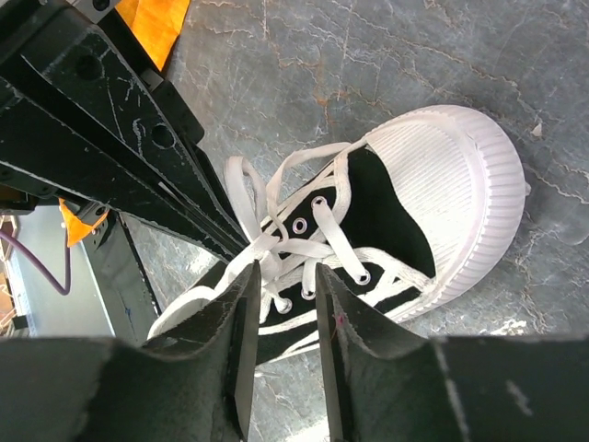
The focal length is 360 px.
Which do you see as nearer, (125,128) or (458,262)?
(125,128)

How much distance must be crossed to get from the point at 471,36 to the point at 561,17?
3.7cm

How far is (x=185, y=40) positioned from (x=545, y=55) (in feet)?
0.990

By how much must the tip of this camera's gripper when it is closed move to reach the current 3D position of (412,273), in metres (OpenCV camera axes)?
(0.059, 0.004, 0.021)

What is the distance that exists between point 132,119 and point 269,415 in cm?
26.8

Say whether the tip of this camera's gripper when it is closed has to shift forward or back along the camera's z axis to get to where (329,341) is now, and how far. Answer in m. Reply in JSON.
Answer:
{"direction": "back", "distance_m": 0.053}

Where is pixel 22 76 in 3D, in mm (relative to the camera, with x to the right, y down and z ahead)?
(-81, -43, 106)

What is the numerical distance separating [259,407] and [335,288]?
0.803 ft

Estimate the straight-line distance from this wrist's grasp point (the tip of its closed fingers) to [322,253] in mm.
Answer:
42

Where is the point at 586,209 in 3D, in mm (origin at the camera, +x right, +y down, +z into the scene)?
(131, -5, 158)

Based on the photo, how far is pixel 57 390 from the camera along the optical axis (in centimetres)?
3.1

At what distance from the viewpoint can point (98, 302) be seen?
514mm

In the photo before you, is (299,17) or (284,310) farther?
(299,17)

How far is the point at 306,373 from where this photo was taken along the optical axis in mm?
271

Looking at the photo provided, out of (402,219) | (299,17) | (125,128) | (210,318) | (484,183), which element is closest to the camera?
(210,318)

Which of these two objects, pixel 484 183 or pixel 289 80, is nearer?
pixel 484 183

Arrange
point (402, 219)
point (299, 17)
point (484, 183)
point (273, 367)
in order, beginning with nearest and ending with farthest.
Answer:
point (484, 183)
point (402, 219)
point (299, 17)
point (273, 367)

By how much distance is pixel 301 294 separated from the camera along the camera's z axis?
0.194 metres

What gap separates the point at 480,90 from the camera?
0.599ft

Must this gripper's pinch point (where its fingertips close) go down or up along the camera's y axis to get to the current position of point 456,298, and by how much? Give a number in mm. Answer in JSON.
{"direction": "down", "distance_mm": 22}

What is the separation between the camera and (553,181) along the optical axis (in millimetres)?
165

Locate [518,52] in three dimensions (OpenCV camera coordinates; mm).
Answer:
(108, -81, 171)

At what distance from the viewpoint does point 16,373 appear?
1.27 inches

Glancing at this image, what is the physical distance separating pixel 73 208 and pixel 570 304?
245 millimetres

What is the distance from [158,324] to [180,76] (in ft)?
0.793

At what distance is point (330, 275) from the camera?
0.126 metres

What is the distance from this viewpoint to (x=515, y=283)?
7.01 inches
